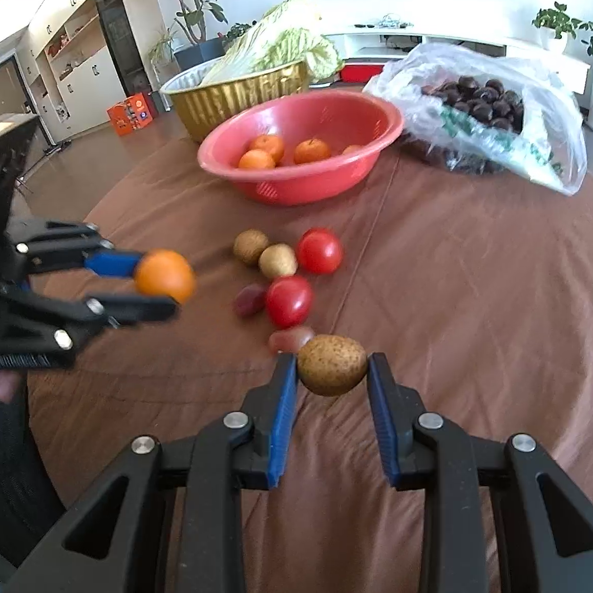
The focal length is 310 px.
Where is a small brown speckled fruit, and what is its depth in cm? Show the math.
Location: (331, 365)
Edges: (331, 335), (331, 396)
Span in the image = 396 - 335 = 61 px
Real span: about 2.3 cm
Distance = focal length * real span / span in the image = 310 * 2.3 / 61 = 11.7 cm
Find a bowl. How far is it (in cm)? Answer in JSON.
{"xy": [340, 118], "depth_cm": 32.3}
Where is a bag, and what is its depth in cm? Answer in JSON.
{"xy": [548, 152], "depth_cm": 26.6}
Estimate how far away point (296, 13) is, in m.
0.295
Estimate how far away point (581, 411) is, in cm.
12.7
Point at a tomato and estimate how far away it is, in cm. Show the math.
Location: (289, 298)
Edges: (287, 276), (291, 326)
Span in the image = sqrt((291 - 287)^2 + (326 - 276)^2) = 50 px
Real span: about 3.0 cm
Distance = focal length * real span / span in the image = 310 * 3.0 / 50 = 18.6 cm
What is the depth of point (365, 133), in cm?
30.7
